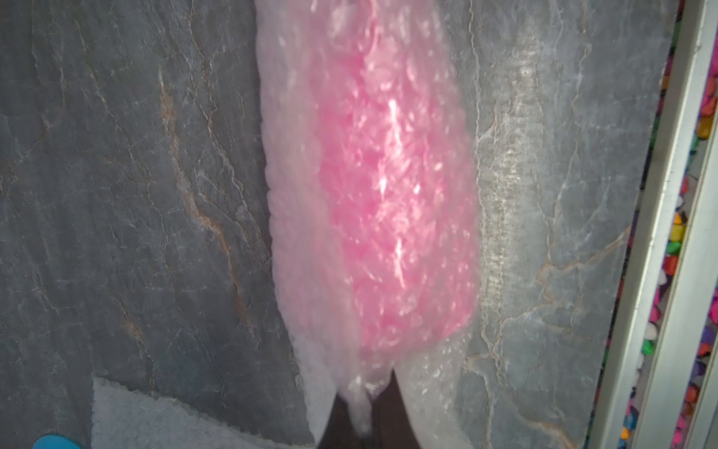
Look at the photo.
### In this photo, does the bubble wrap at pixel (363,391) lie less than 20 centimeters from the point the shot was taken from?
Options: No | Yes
Yes

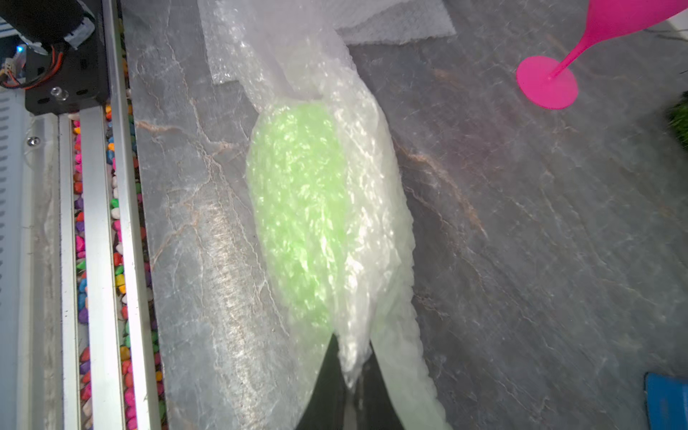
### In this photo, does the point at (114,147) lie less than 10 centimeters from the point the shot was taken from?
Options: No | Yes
No

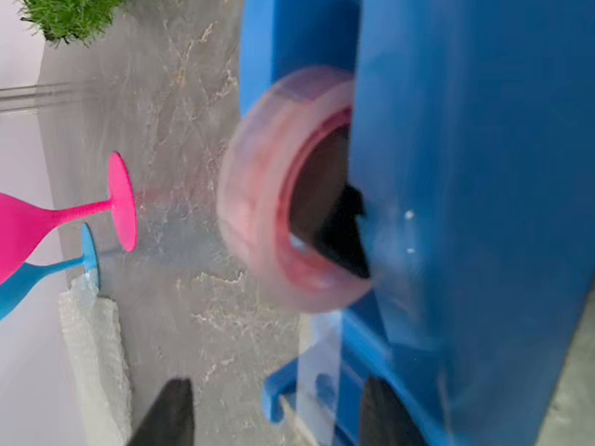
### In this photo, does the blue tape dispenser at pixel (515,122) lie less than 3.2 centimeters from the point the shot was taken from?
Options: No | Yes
No

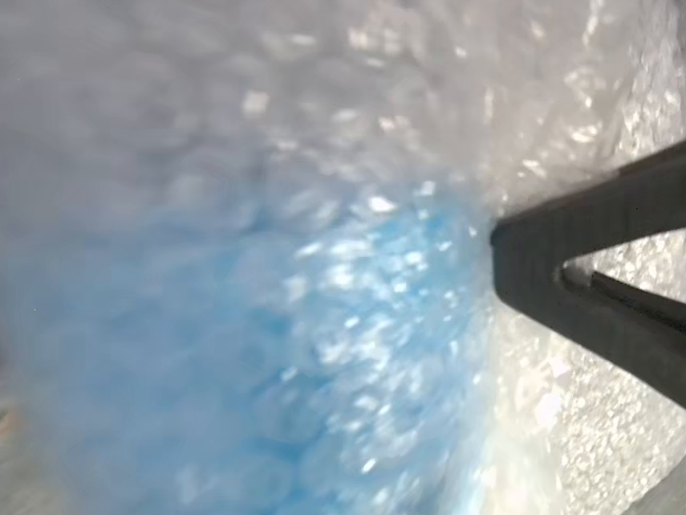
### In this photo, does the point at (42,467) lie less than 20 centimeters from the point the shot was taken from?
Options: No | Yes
Yes

